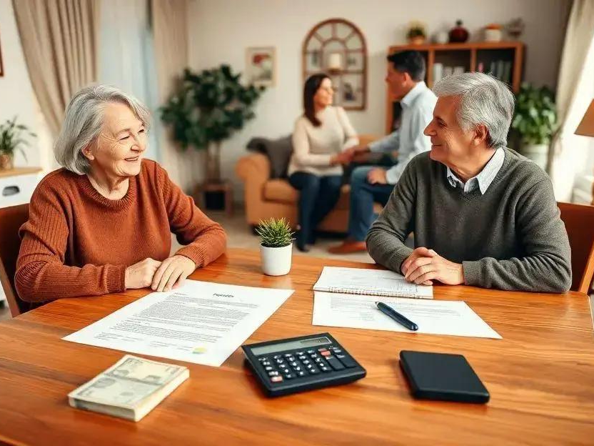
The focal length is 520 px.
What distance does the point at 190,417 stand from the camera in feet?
2.24

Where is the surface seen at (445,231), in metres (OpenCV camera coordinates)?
(0.42, 0.03, 1.49)

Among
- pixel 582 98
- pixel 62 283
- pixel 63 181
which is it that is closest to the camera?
pixel 62 283

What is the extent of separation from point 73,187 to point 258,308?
690 millimetres

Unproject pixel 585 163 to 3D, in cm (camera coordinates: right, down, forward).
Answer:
(251, -52, 457)

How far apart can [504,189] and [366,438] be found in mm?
965

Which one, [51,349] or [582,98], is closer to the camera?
[51,349]

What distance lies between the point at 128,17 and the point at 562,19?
389 cm

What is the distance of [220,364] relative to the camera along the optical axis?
0.82 meters

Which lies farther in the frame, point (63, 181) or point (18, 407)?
point (63, 181)

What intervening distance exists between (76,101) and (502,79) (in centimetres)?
426

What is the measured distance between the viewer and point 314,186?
4084mm

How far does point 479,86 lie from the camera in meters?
1.36

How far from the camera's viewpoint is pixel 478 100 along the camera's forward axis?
1.36 meters

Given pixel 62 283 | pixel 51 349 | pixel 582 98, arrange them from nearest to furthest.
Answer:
pixel 51 349 → pixel 62 283 → pixel 582 98

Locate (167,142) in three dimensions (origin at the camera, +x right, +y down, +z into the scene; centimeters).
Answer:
(-132, -82, 522)

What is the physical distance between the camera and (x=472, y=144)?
1396 millimetres

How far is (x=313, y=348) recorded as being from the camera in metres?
0.84

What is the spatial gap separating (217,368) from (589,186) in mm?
4326

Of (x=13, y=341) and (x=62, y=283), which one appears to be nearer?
(x=13, y=341)

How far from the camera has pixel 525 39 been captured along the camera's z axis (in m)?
4.81

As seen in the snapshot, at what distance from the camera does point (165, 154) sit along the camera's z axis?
204 inches

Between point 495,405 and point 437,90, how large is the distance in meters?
0.96
